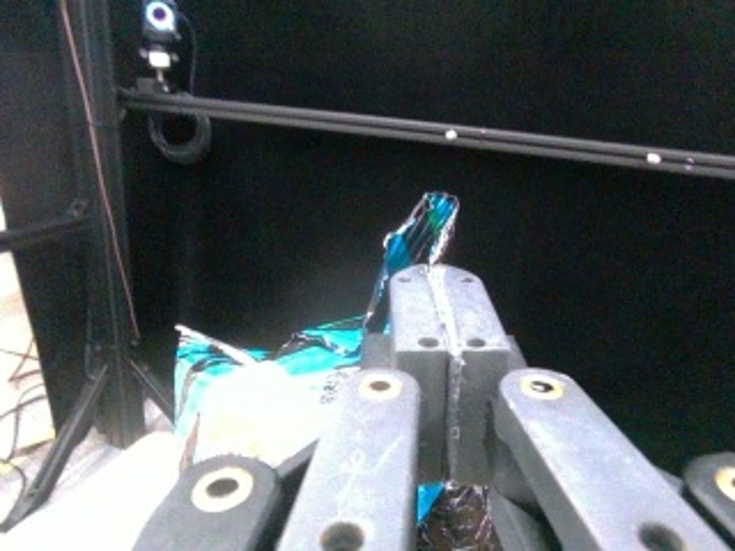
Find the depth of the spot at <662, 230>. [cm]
About 110.5 centimetres from the camera.
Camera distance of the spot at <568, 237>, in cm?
Around 116.8 centimetres.
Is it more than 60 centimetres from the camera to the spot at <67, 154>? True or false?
True.
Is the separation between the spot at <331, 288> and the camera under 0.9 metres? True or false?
False.
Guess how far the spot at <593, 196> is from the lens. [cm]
That's 112.5 centimetres.
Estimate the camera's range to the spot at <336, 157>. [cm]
It's about 127.2 centimetres away.
